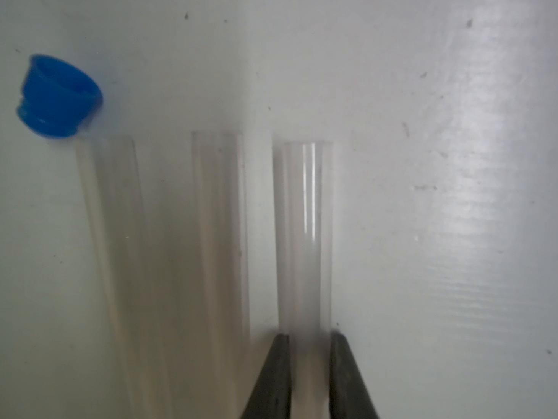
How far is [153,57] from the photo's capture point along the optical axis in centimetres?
8.7

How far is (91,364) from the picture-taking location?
0.401 feet

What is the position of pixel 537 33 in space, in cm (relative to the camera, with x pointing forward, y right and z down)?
(6.1, 7.1, -4.5)

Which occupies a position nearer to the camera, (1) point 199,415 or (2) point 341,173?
(2) point 341,173

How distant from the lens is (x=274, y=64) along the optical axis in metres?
0.079

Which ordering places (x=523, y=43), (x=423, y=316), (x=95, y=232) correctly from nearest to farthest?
(x=523, y=43), (x=423, y=316), (x=95, y=232)

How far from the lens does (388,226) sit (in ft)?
0.266

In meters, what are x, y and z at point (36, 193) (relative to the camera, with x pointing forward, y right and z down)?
(0.109, -0.090, -0.006)

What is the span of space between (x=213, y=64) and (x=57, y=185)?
0.073 m

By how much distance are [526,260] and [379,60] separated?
0.248 feet

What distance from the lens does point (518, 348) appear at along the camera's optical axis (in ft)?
0.261

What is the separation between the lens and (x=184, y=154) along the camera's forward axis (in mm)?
92

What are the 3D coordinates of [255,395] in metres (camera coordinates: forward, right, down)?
(0.068, -0.006, 0.045)

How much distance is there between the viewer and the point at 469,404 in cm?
8.8

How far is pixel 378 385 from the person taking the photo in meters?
0.095

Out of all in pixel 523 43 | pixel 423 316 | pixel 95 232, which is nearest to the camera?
pixel 523 43

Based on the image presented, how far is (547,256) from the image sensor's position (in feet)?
0.234

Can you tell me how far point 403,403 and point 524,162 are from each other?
90 mm

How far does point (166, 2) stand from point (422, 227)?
0.104m

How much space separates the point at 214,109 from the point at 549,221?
11.1 cm

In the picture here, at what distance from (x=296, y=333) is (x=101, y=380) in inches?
3.59

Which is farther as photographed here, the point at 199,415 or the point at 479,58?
the point at 199,415

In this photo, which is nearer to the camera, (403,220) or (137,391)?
(403,220)
